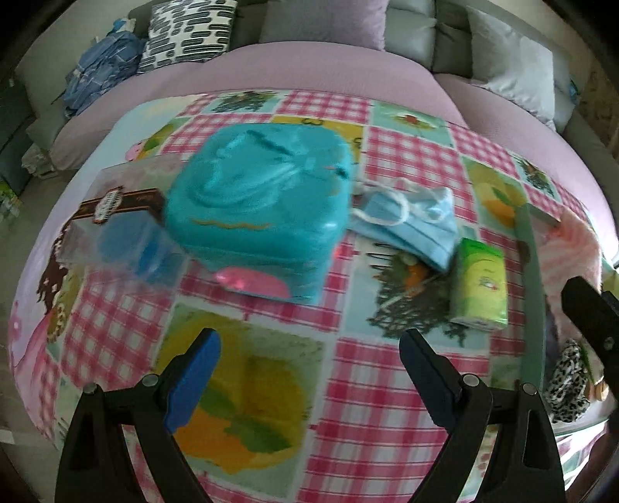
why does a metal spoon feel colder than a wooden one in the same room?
Metal conducts heat away from your hand faster than wood does.
Is the checked tabletop located at [371, 391] nearer than 10cm to the camera or not? Return a boolean.
False
depth of the green tissue pack located at [480, 283]
I need it in centimeters. Tell me briefly.
Roughly 13.5cm.
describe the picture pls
A black two-jaw gripper faces a table with a fruit-and-gingham cover holding a turquoise case, a clear plastic box, a face mask, a small green pack and a tray, with a cushioned sofa behind.
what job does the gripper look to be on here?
probably picking up or tidying tabletop items
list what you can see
turquoise case, clear plastic box, blue face mask, small green pack, green tray, patterned tablecloth, sofa, cushions, black gripper
